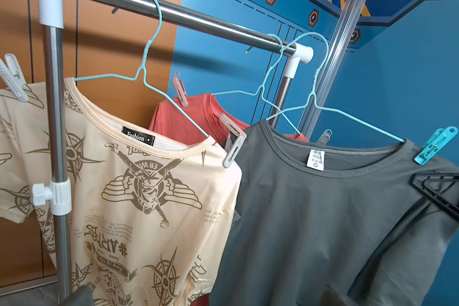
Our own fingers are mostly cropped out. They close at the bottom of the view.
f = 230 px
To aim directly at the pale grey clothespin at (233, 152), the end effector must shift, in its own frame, down.
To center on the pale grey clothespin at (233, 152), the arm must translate right.
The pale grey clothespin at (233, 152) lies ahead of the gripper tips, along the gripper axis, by 27 centimeters.
